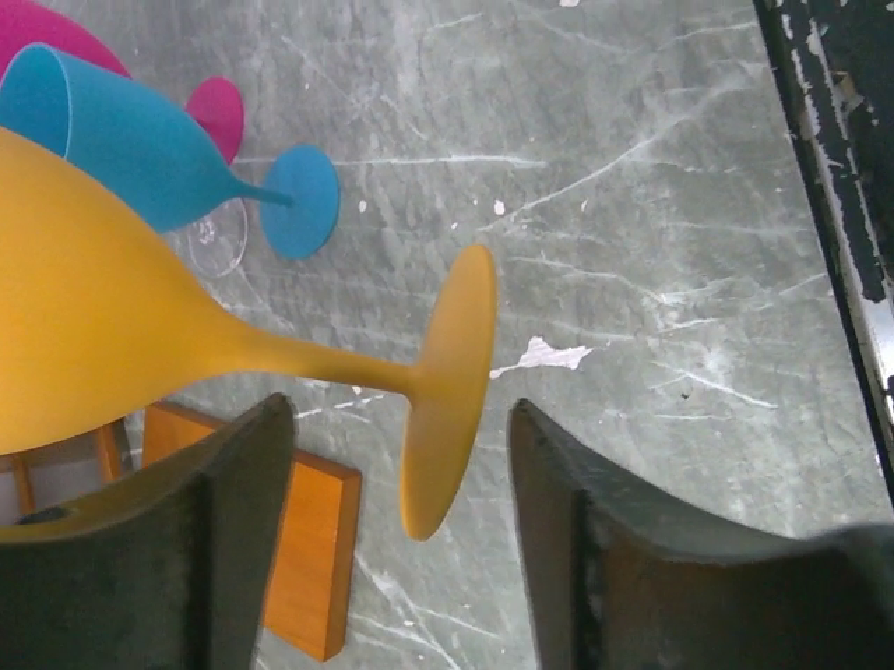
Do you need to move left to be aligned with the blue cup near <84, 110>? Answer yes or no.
yes

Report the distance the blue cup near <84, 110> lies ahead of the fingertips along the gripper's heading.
Looks like 14.9 cm.

